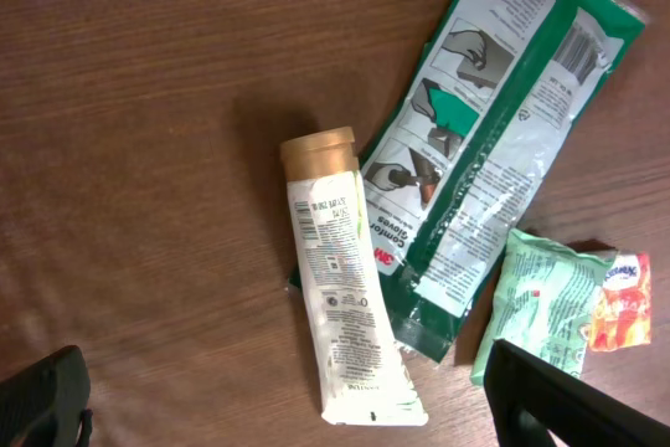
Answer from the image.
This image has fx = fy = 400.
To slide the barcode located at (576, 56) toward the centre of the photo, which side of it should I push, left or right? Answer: right
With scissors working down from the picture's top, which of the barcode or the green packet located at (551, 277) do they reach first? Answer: the barcode
